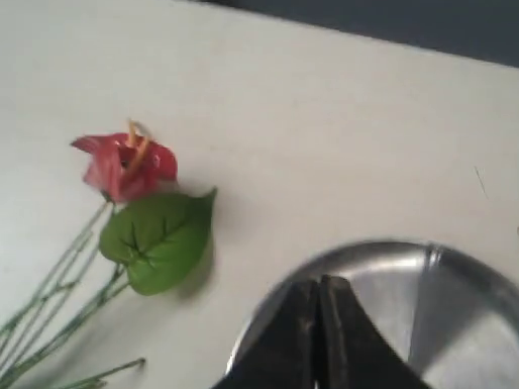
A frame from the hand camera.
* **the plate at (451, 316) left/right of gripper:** right
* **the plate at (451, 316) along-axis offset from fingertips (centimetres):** 23.1
